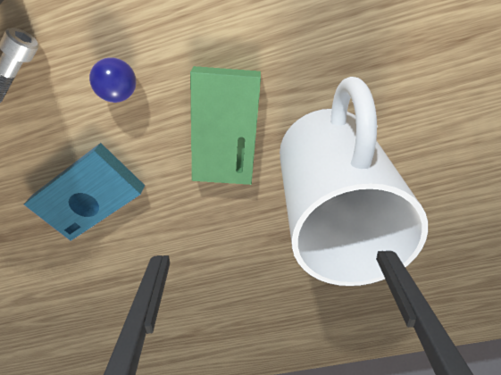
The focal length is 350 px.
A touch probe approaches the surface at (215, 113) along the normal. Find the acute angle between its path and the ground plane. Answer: about 90 degrees
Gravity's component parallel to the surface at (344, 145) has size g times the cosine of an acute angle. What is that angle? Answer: about 0 degrees
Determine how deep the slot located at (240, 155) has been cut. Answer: about 0.8 cm
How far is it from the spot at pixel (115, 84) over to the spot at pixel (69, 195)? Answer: about 11.0 cm
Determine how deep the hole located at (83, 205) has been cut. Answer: about 1.2 cm
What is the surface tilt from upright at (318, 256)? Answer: about 0 degrees
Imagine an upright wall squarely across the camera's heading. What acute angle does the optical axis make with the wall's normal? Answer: about 56 degrees
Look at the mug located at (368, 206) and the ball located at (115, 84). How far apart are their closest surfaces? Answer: about 10.9 cm
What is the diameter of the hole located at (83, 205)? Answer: about 2.4 cm
